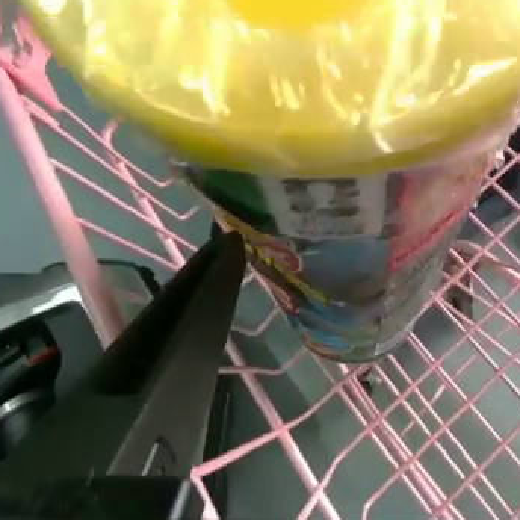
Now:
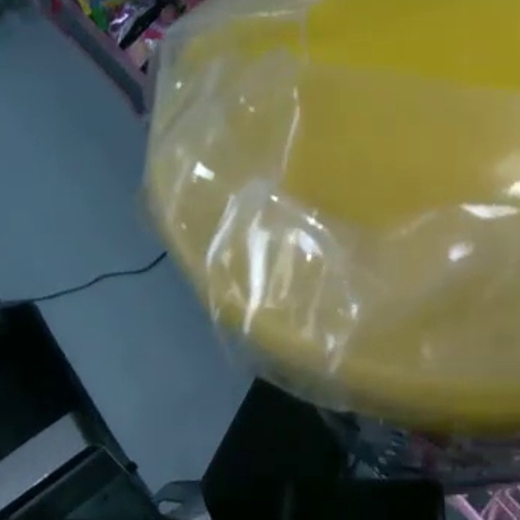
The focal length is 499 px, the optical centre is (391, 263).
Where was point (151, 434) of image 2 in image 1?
[0, 241]
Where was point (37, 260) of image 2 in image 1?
out of view
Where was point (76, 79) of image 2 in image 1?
out of view
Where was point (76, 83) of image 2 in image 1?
out of view
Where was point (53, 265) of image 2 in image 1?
out of view
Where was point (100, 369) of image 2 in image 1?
out of view
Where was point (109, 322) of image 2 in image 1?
out of view
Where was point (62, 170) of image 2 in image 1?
out of view
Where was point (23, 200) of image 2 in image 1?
out of view
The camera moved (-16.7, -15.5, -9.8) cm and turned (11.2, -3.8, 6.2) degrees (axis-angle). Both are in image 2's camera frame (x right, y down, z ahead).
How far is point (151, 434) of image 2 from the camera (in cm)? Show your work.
Match in image 1: (0, 241)
Lens distortion: small
With the camera's turn undone = (0, 241) rotated by (-11.2, 3.8, -6.2) degrees = (49, 377)
Shift in x = 49 - 151 = -102 px
Pixels from centre = 49 - 391 = -342 px
Depth = (focal length * move right - pixels from centre * move ahead) / shift = (499 * (-16.7) - (-342) * (-9.8)) / (-102) = (-8333.3 - 3351.6) / (-102) = -11684.9 / (-102) = 114.6 cm
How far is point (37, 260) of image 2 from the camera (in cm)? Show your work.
Match in image 1: out of view, so can't triangulate
Estimated depth ~ 149.5 cm
